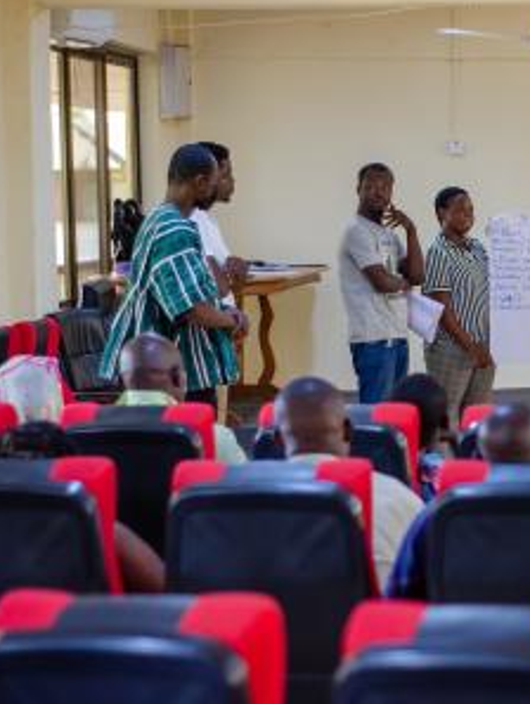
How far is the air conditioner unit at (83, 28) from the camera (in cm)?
985.2
